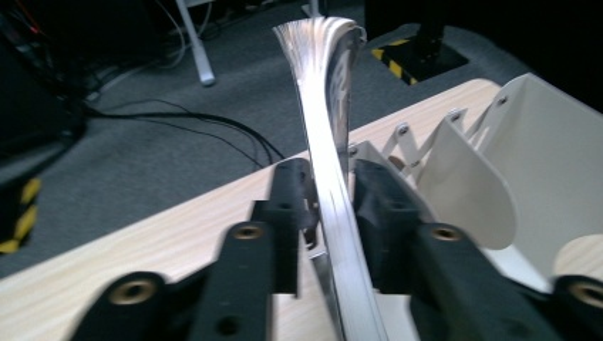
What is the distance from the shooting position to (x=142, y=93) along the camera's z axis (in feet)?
5.418

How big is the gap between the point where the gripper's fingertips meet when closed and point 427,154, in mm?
211

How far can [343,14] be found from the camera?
6.462ft

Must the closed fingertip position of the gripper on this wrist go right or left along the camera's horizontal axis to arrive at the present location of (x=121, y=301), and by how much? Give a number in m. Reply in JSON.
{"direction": "left", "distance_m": 0.043}

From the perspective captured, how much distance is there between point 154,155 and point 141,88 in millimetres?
550

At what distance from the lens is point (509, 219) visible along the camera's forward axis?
22.1 centimetres

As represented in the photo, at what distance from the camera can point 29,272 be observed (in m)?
0.370

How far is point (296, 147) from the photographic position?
1.299 metres

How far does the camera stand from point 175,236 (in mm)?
380

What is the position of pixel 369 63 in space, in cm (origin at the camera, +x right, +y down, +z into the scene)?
(35.0, -55.8, 159.9)

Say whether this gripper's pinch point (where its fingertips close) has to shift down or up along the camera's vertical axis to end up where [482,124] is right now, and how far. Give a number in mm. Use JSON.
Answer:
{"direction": "up", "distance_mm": 50}

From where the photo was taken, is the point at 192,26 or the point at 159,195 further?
the point at 192,26

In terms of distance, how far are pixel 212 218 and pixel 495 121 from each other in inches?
12.94

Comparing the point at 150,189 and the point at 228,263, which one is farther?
the point at 150,189

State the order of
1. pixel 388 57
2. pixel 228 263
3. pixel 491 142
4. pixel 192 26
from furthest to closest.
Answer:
pixel 192 26 > pixel 388 57 > pixel 491 142 > pixel 228 263

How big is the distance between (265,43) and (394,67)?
2.571 ft

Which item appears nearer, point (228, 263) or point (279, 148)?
point (228, 263)

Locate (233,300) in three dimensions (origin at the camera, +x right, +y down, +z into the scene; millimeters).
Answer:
(-12, 22, 52)

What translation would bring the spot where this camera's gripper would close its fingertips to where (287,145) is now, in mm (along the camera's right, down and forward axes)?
(-67, -114, 1197)

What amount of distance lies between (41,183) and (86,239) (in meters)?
0.425

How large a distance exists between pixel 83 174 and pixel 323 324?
4.640ft

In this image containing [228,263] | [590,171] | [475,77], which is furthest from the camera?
[475,77]

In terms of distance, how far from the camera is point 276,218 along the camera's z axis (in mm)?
78

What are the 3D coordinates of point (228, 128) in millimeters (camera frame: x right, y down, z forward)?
(-334, -192, 1406)

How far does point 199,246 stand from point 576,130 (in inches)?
14.82

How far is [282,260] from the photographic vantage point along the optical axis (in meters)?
0.079

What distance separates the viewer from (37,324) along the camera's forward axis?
33.0cm
